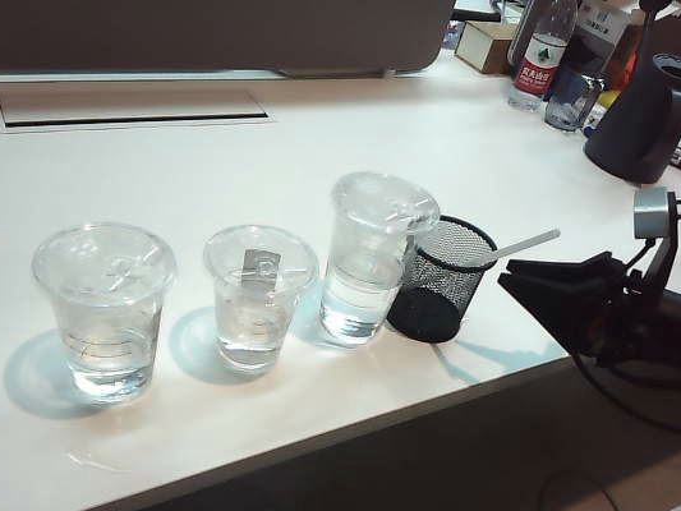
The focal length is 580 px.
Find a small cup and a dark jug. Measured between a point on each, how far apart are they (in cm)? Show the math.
Small cup: pixel (258, 300), depth ~ 45.7 cm
Dark jug: pixel (643, 115), depth ~ 92.1 cm
Offset across the image ~ 64.4 cm
Depth offset = 92.1 - 45.7 = 46.4 cm
Straight-line distance = sqrt(offset across the image**2 + depth offset**2) = sqrt(64.4**2 + 46.4**2) = 79.4 cm
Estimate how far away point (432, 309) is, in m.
0.57
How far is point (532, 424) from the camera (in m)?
1.52
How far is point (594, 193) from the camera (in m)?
0.93
